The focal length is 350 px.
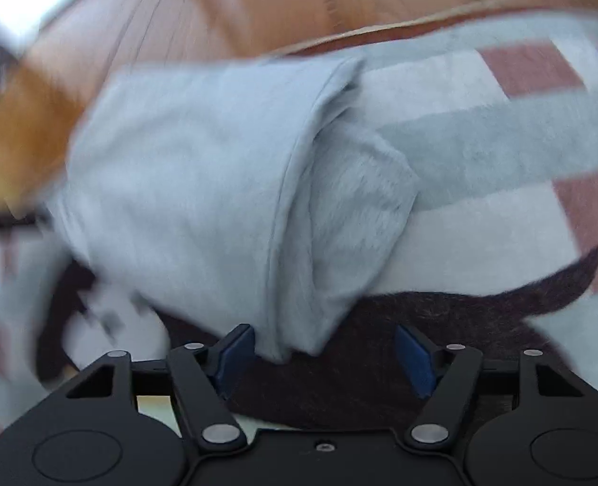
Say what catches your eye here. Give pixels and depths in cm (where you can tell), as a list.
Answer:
- grey shirt (216, 188)
- checked rug (543, 151): 16.7 cm

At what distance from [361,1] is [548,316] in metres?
0.293

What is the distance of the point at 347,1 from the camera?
0.900 feet

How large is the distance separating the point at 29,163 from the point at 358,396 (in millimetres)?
544

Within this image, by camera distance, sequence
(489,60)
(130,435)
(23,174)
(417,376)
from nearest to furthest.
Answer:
(130,435), (417,376), (489,60), (23,174)

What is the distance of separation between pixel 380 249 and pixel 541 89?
0.509 feet

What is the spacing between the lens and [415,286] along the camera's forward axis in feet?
0.556

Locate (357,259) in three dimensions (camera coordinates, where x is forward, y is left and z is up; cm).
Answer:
(18.0, -2.9, -0.8)

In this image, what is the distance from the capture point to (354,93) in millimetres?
227

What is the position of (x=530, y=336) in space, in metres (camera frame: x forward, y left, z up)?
(0.140, -0.109, -0.044)

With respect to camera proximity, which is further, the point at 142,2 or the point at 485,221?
the point at 142,2

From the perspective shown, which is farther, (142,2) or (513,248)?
(142,2)

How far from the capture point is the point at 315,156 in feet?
0.641

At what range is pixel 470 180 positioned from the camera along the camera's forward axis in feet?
0.582

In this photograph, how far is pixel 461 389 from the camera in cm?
6.9

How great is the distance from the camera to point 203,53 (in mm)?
318

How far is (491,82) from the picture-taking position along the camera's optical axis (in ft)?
0.634

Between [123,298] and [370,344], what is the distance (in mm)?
179
